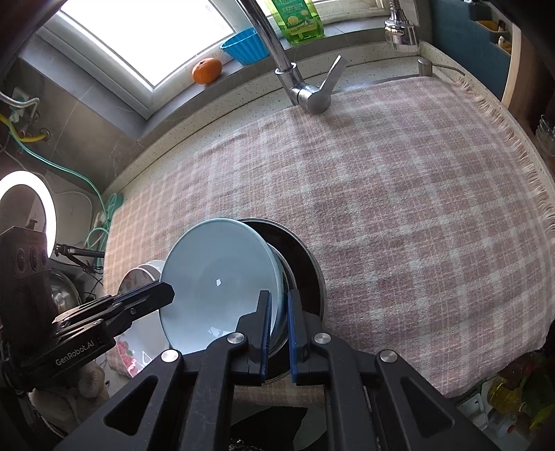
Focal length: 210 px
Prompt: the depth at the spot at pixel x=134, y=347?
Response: 261 mm

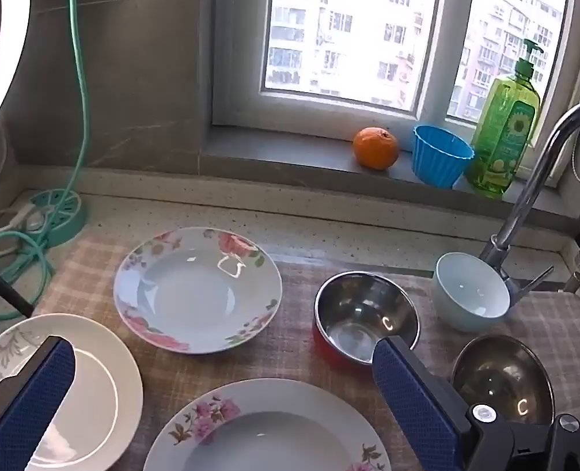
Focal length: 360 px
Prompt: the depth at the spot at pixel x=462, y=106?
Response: 630 mm

